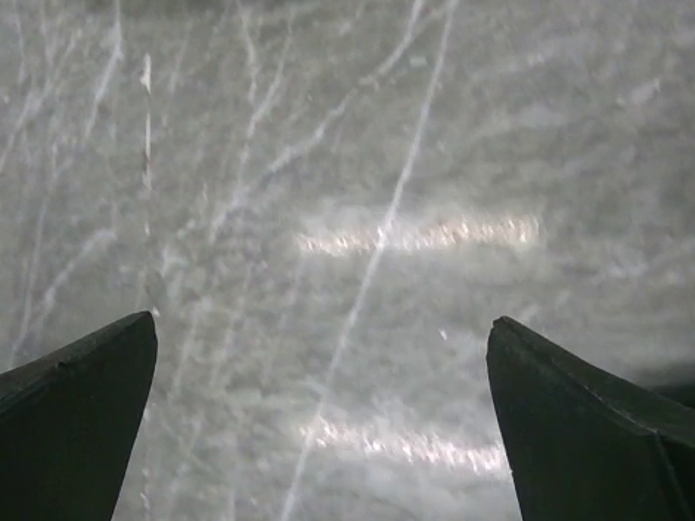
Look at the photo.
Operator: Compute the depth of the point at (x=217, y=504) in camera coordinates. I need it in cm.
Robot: 35.2 cm or so.
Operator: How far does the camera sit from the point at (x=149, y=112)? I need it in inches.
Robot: Its depth is about 15.4 in.
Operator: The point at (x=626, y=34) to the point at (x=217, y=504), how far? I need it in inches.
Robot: I get 13.1 in.
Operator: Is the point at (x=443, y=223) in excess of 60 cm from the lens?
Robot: no
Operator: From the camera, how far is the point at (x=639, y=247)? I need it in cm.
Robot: 23.9 cm from the camera.
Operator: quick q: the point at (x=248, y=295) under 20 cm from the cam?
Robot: no
